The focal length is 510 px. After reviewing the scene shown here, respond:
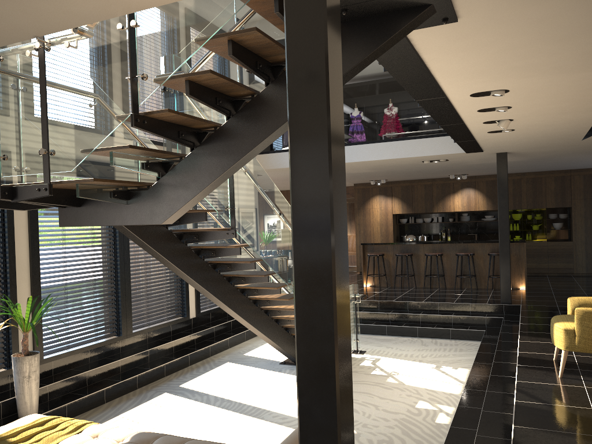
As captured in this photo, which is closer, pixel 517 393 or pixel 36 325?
pixel 517 393

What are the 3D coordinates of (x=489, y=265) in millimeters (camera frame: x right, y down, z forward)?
(4083, 759, 10791)

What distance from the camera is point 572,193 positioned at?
13.0 meters

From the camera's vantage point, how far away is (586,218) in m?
12.9

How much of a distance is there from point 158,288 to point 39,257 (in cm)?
227

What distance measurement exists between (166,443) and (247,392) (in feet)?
11.7

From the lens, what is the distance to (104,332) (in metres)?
7.00

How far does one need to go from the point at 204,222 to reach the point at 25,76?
3.30 metres

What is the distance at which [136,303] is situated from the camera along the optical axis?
25.0 feet

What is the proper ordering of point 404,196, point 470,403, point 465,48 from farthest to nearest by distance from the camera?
point 404,196 > point 470,403 > point 465,48

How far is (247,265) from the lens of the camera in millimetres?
5474

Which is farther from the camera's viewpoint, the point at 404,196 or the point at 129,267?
the point at 404,196

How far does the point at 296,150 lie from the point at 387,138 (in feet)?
90.9

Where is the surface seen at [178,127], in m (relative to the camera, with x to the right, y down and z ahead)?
(-0.73, -0.64, 3.21)

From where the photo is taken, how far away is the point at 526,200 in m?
13.4

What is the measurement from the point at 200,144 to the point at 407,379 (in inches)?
186

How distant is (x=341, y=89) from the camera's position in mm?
2080

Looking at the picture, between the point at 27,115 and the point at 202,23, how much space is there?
1386 mm

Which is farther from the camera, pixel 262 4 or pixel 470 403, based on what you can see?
pixel 470 403

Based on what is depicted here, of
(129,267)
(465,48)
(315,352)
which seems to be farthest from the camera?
(129,267)

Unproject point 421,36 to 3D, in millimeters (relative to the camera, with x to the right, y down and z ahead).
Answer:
(789, -1210, 3216)

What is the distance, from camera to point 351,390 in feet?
6.86

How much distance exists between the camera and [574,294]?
990cm
